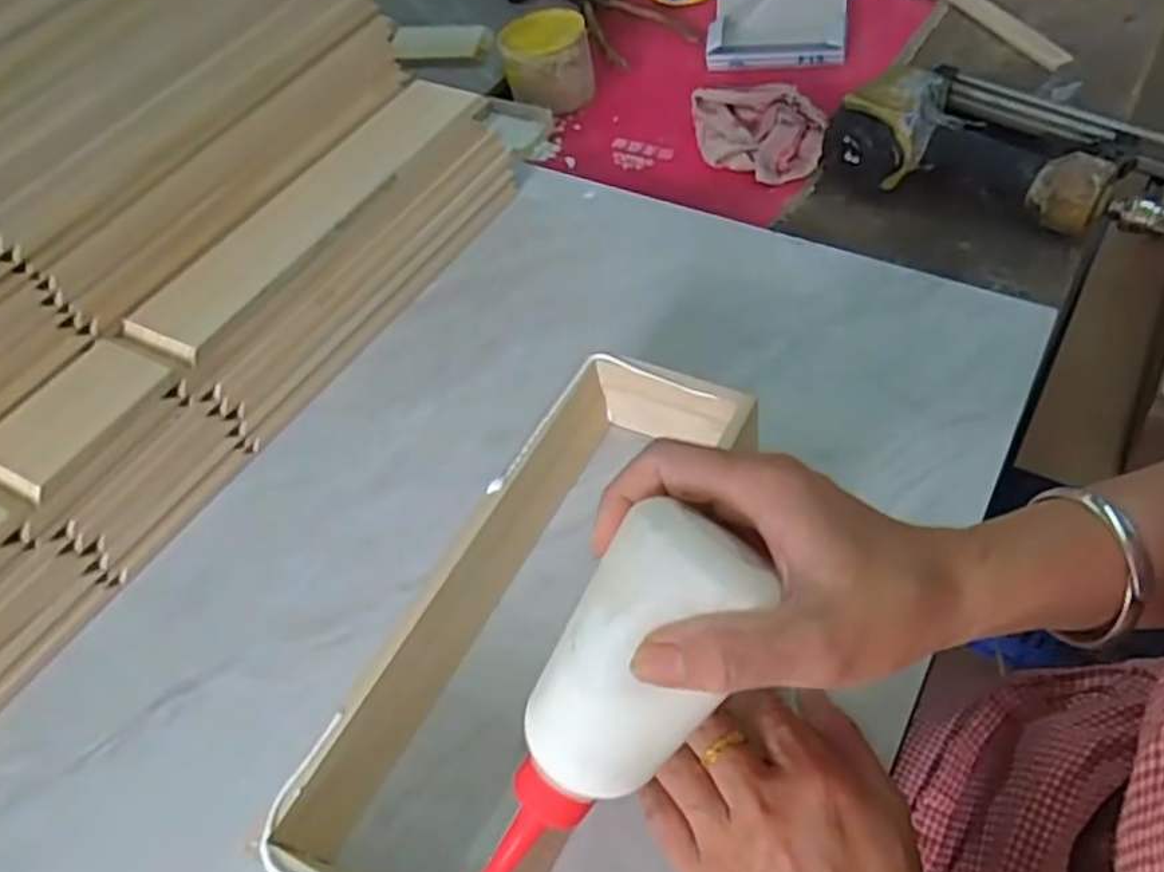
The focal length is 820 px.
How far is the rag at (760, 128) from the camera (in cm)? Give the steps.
Edges: (693, 124), (827, 124)
Physical size: about 10.9 cm
Apparent size = 827 - 693 = 134 px
Distance from the camera = focal length * physical size / apparent size = 820 * 10.9 / 134 = 66.7 cm
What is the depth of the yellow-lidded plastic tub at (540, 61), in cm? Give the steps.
Edges: (556, 7), (556, 115)
Physical size: about 9.8 cm
Apparent size = 115 - 7 = 108 px
Distance from the camera = focal length * physical size / apparent size = 820 * 9.8 / 108 = 74.4 cm
